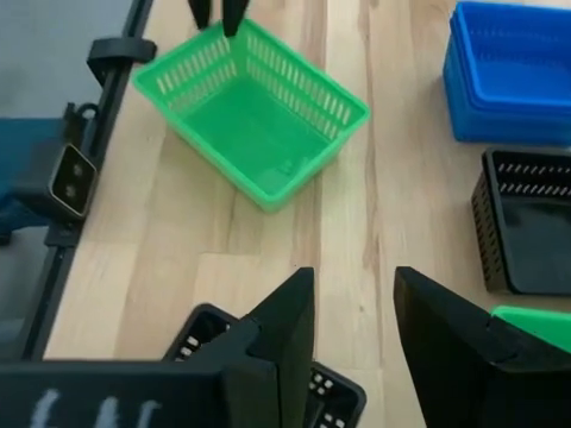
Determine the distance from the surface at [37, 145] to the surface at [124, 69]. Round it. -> 5 in
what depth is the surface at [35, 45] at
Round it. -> 54 in
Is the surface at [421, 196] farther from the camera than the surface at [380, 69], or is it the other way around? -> The surface at [380, 69]
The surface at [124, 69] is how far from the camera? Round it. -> 15 in
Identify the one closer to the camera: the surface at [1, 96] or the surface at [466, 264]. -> The surface at [466, 264]
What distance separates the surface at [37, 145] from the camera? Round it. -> 11 in
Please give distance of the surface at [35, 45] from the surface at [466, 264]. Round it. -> 62 in
